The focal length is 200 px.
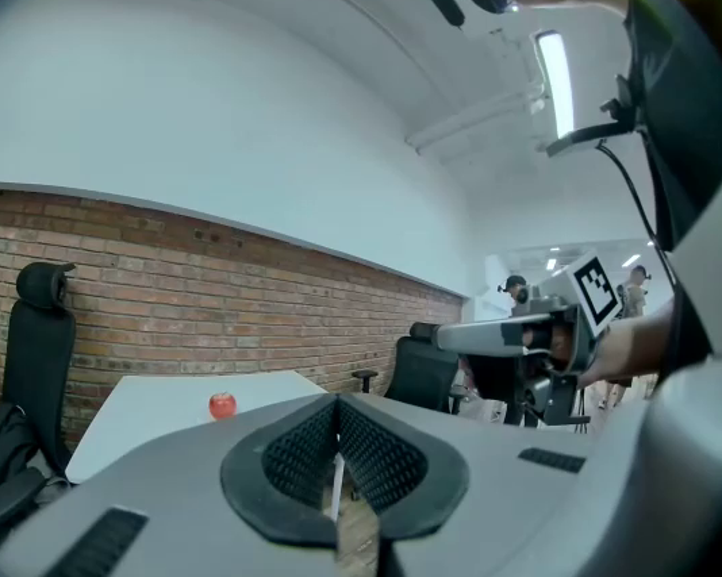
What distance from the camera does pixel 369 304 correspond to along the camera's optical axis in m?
1.467

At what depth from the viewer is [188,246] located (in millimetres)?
666

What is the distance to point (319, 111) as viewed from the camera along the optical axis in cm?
104.2

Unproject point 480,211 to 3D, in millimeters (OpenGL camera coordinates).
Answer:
(2059, 1326, -3211)

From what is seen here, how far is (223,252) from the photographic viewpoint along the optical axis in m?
0.777

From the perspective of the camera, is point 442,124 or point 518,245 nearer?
point 442,124

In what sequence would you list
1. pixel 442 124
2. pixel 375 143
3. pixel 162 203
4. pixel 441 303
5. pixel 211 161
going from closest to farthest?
1. pixel 162 203
2. pixel 211 161
3. pixel 375 143
4. pixel 442 124
5. pixel 441 303

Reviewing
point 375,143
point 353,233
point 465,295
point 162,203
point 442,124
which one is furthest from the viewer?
point 465,295

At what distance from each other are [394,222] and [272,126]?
1.022 m

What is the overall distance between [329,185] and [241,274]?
2.202 feet

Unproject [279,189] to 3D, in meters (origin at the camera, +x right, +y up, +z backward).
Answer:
(-0.365, 0.460, -0.845)

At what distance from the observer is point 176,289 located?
0.625 meters

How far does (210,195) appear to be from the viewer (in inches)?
24.52

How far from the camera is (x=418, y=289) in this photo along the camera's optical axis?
6.660 feet

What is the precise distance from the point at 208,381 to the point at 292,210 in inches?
33.17

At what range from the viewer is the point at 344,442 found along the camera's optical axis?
90mm

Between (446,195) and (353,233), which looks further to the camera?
(446,195)

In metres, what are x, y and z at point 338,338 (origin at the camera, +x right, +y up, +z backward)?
(-0.136, -0.310, -1.232)

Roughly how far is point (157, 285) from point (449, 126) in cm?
251.0

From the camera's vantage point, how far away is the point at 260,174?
2.546 feet

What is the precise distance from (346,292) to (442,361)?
2.768 ft

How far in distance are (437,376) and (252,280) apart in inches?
51.88

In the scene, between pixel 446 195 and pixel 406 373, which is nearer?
pixel 406 373
